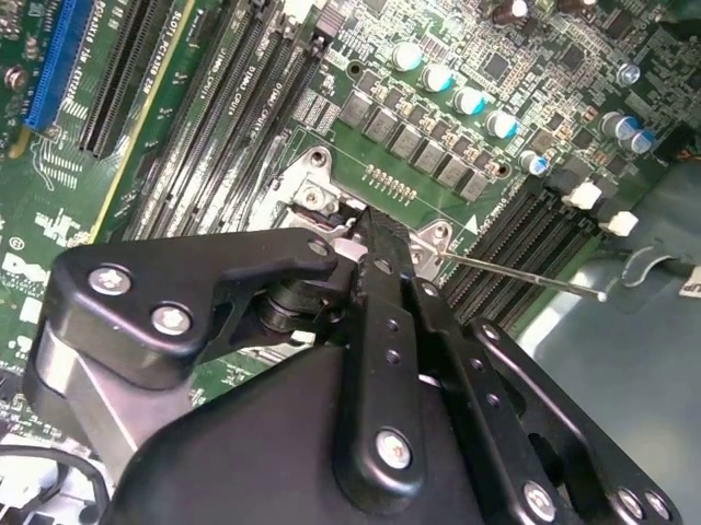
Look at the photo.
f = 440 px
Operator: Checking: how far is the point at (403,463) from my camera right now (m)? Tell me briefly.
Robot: Approximately 0.063 meters.
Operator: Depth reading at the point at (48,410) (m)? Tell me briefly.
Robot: It's 0.077 meters away.
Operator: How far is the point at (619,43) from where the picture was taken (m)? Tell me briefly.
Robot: About 0.148 meters.
